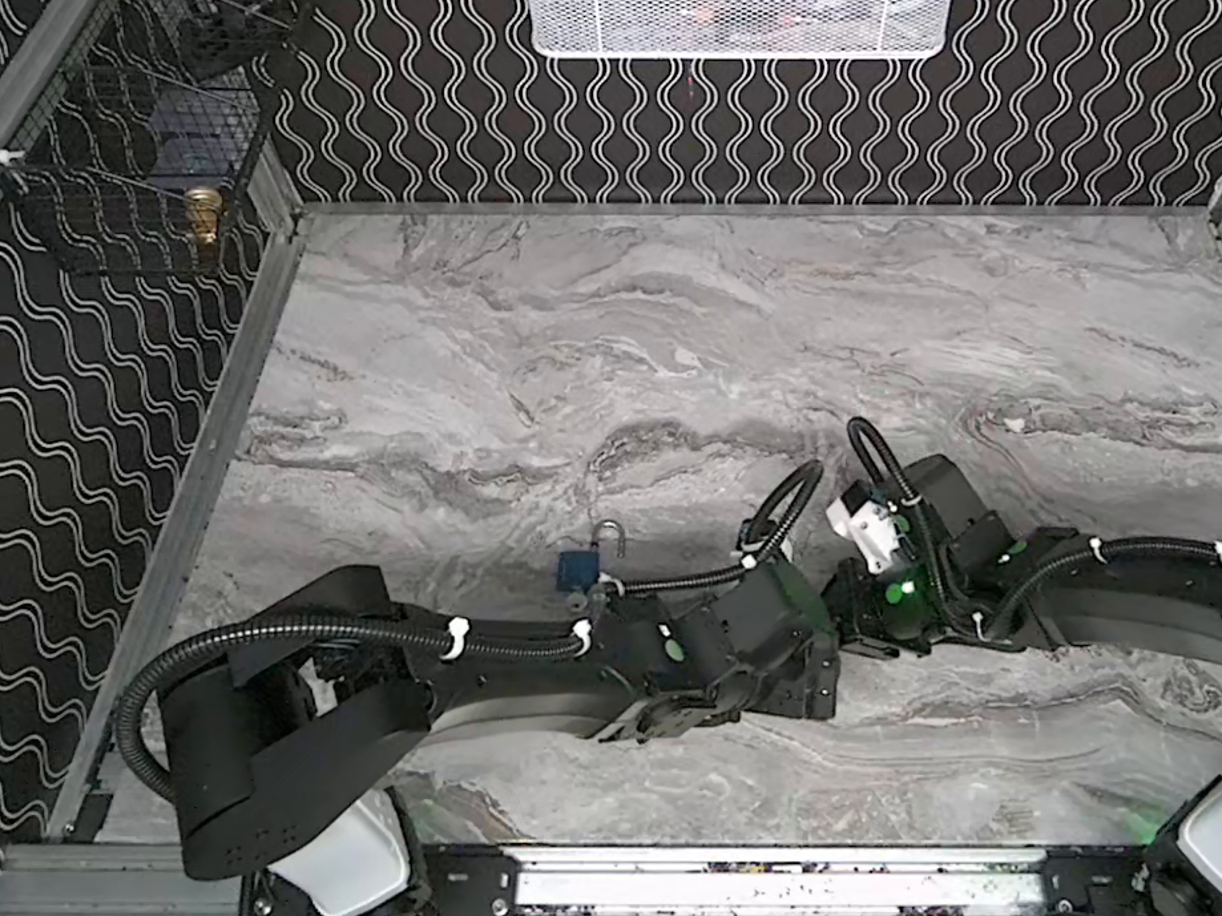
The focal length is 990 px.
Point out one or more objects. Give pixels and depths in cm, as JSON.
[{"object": "brass padlock in basket", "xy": [204, 202], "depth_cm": 82.6}]
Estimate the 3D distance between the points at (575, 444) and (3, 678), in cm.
50.3
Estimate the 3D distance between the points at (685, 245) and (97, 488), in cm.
64.9
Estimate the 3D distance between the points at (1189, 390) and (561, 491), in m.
0.671
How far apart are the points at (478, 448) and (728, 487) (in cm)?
25.8
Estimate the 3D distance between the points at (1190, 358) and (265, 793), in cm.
99.2
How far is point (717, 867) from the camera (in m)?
0.787
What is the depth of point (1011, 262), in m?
1.172
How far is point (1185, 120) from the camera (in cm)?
116.2
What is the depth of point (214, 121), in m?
0.923
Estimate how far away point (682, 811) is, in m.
0.805
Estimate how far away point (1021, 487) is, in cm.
99.2
